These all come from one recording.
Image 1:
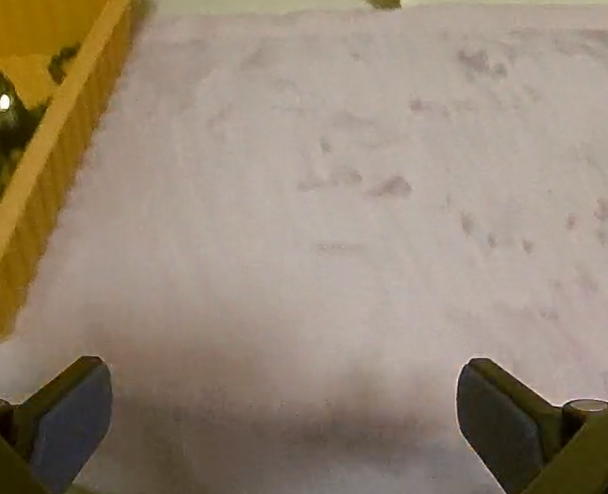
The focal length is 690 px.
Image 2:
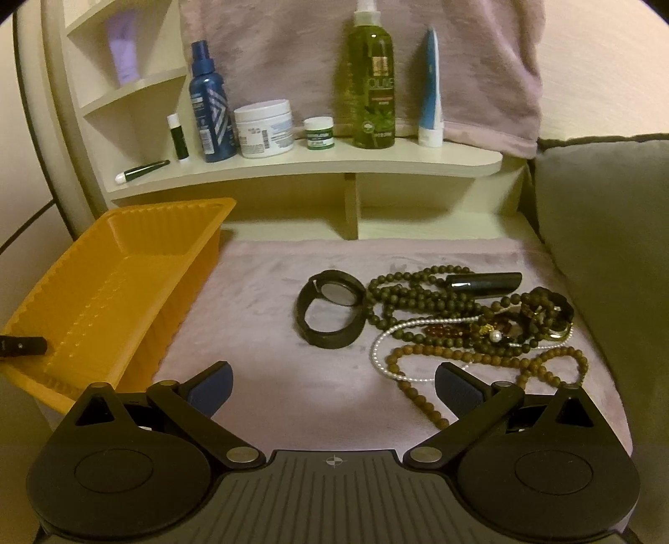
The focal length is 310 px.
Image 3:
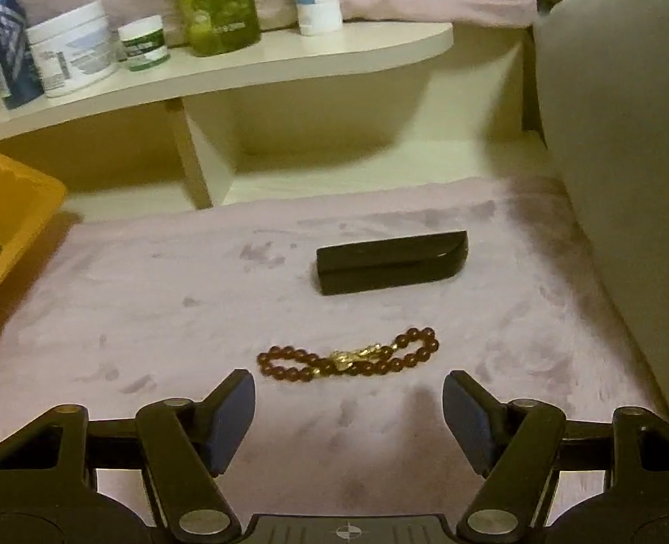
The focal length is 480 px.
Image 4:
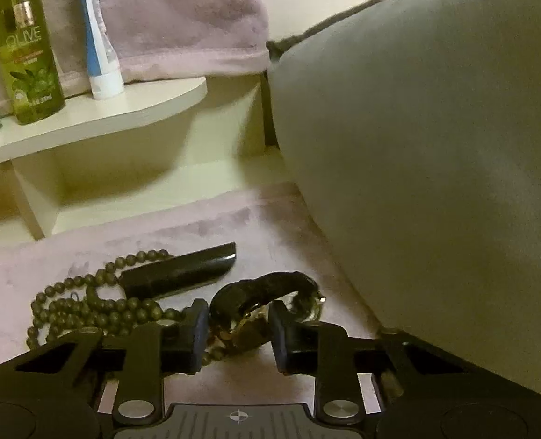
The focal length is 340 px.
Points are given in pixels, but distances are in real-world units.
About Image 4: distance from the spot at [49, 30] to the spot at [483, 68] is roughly 11.9 inches
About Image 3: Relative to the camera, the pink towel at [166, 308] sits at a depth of 9.8 inches.
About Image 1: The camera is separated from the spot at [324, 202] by 12.5 inches.
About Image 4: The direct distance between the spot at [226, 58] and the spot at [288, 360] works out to 10.3 inches.
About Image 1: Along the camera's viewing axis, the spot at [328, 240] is 11.9 inches out.
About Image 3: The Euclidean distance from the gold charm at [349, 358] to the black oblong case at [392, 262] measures 2.0 inches.
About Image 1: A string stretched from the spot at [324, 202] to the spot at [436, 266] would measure 2.4 inches.
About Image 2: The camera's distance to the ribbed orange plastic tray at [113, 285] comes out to 12.7 inches.
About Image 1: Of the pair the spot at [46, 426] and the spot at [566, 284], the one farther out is the spot at [566, 284].
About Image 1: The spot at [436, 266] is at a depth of 11.3 inches.
